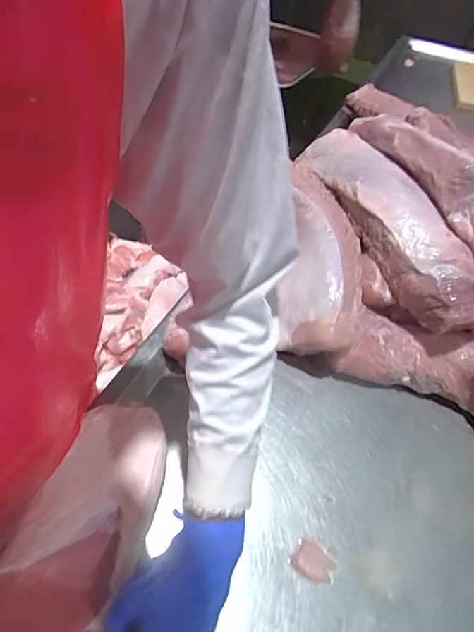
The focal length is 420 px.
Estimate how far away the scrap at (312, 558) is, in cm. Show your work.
Endpoints: (290, 555), (332, 577)
True size ≈ 5.4 cm
Size in the image = sqrt((332 - 290)^2 + (577 - 555)^2) = 47 px
Depth = focal length * true size / size in the image = 420 * 5.4 / 47 = 48.3 cm
